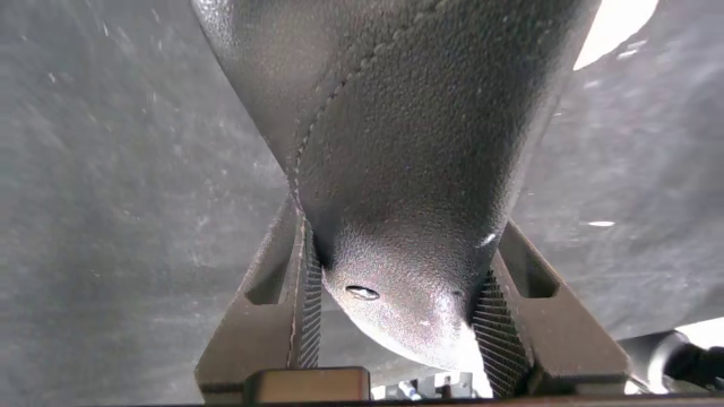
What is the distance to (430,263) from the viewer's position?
0.268ft

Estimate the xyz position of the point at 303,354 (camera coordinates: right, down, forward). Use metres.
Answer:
(-0.011, 0.033, 0.078)

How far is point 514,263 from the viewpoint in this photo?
87 mm

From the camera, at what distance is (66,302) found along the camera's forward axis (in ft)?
0.63

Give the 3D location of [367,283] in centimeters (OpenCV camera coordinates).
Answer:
(0.3, 2.1, 9.6)

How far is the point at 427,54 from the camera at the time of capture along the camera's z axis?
0.167 ft

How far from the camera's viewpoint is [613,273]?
0.35 m

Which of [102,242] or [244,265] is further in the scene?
[244,265]

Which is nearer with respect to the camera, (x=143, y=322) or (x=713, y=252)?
(x=143, y=322)

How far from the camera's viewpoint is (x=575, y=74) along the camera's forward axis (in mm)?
198

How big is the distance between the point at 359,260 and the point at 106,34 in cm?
12.6

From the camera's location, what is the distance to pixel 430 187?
66mm

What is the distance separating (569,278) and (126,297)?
0.35 meters

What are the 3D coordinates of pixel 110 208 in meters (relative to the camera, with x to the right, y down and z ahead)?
(-0.114, 0.003, 0.169)

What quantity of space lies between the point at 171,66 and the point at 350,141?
4.50 inches

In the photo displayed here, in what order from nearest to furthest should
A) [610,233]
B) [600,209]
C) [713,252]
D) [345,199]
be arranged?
[345,199] < [600,209] < [610,233] < [713,252]

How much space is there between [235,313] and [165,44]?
116 millimetres

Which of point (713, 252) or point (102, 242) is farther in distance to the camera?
point (713, 252)

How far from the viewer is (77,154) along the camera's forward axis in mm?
152

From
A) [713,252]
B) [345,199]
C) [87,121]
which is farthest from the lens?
[713,252]

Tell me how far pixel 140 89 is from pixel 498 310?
15.1cm

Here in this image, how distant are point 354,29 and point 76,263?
0.646 ft

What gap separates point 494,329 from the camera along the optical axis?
84 mm
